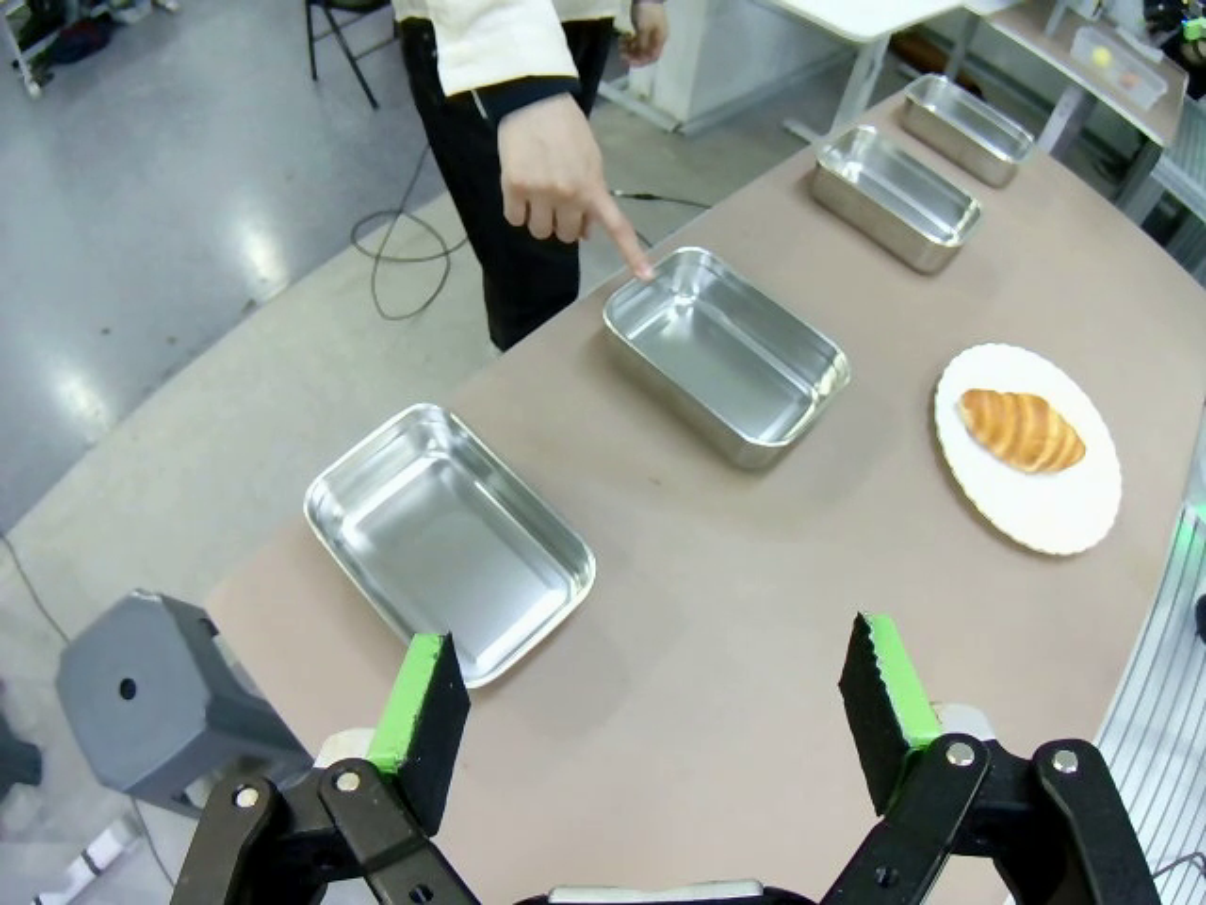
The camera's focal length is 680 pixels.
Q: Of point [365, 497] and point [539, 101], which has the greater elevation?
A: point [539, 101]
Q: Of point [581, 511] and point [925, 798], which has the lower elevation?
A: point [581, 511]
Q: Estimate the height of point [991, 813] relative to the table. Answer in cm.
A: 37.0 cm
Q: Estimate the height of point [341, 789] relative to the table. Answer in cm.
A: 35.9 cm
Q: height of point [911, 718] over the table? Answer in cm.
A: 35.9 cm
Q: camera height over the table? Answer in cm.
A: 46.4 cm
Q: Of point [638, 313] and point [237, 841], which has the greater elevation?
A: point [237, 841]
